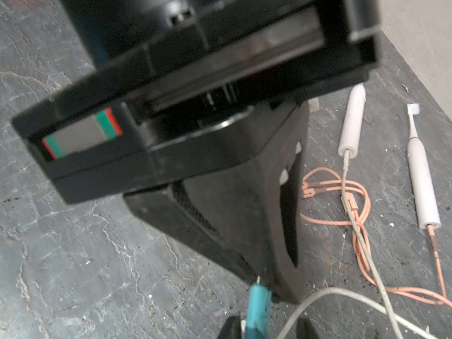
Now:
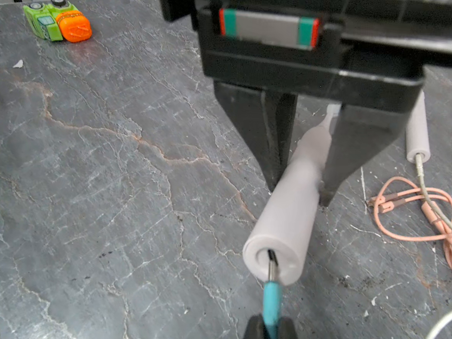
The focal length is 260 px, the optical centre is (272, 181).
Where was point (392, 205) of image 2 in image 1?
[313, 192]
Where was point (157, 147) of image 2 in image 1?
hidden
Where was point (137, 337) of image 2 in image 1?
[31, 280]
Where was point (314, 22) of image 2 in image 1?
moved
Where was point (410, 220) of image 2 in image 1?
[328, 207]
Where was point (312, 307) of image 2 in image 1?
[216, 272]
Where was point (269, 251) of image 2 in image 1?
moved
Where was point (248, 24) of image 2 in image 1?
moved
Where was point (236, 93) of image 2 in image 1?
moved
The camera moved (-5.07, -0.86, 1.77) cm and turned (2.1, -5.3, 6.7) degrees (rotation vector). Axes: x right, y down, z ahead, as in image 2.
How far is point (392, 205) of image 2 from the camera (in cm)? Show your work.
In image 1: (313, 192)
Lens distortion: small
Without the rotation = (313, 192) rotated by (-2.1, 5.3, -6.7) degrees = (340, 195)
Disparity in x = 340 - 392 = -52 px
Pixels from centre = 340 - 272 = 68 px
Depth = (focal length × move right - pixels from centre × move ahead) / disparity = (260 × (-5.07) - 68 × 1.77) / (-52) = (-1318.2 - 120.36) / (-52) = -1438.56 / (-52) = 27.7 cm
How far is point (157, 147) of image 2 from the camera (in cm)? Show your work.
In image 1: hidden, so can't triangulate
Depth by eye ≈ 24.9 cm
